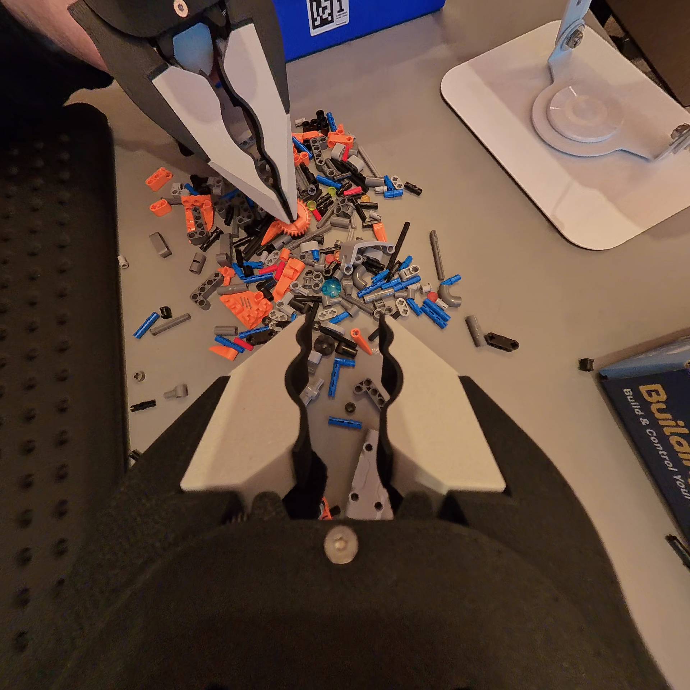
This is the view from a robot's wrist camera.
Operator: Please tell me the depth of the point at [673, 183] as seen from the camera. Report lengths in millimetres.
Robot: 239 millimetres
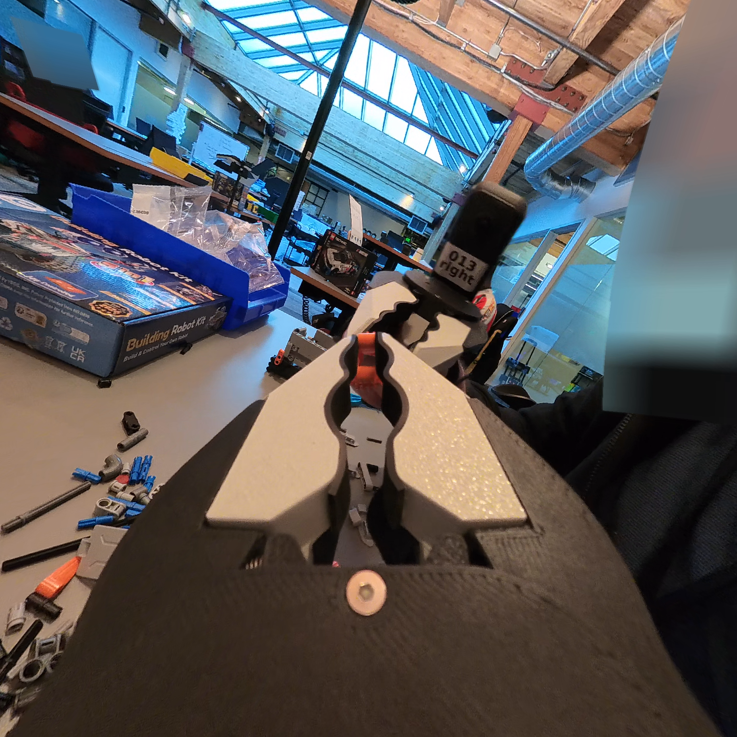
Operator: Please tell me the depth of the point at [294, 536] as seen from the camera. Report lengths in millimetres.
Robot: 66 millimetres
